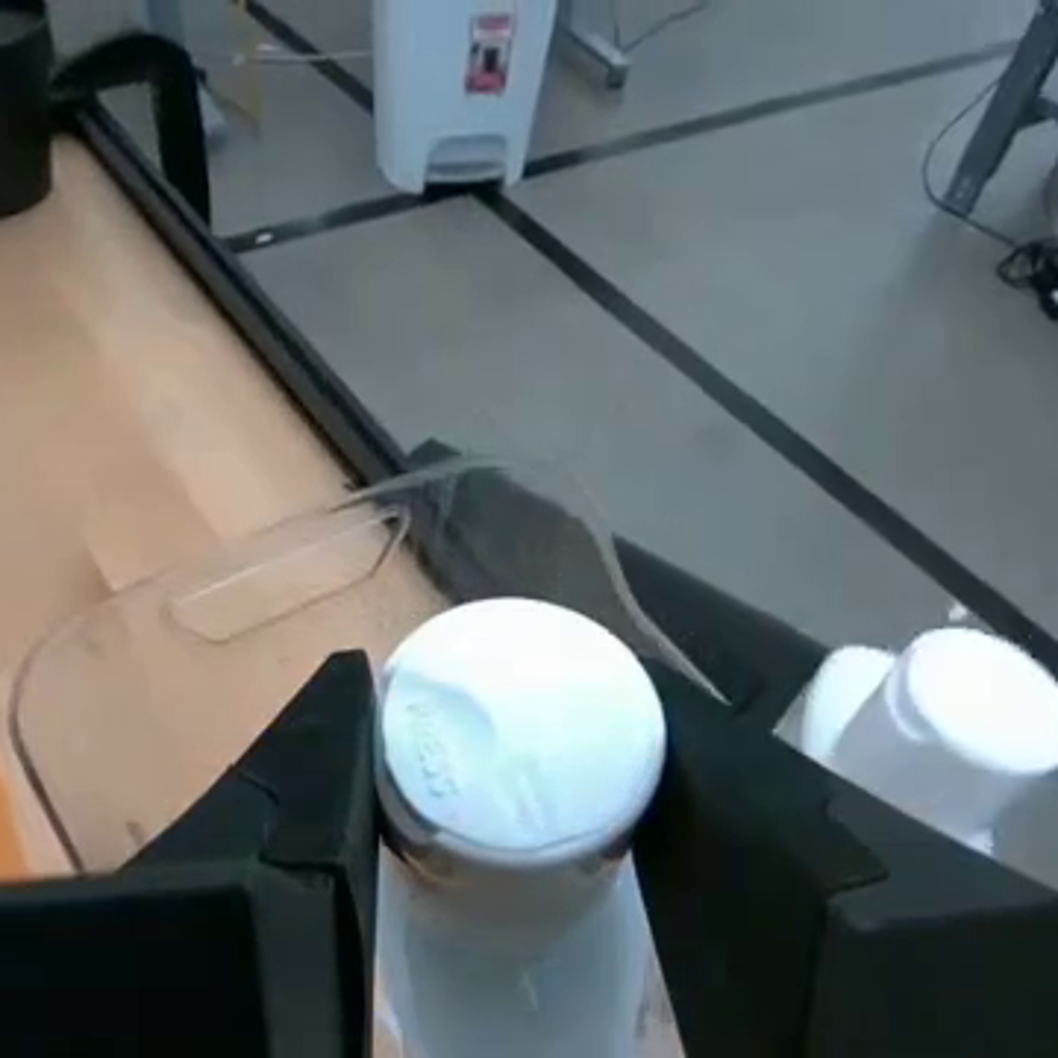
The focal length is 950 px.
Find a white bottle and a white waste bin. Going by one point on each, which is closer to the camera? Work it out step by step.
White bottle: pixel (521, 739), depth ≈ 8.3 cm
White waste bin: pixel (462, 48), depth ≈ 197.4 cm
Comparison: 8.3 < 197.4
Closer to the camera: white bottle
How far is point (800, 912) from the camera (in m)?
0.061
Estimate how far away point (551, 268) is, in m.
2.062
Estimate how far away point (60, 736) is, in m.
0.332
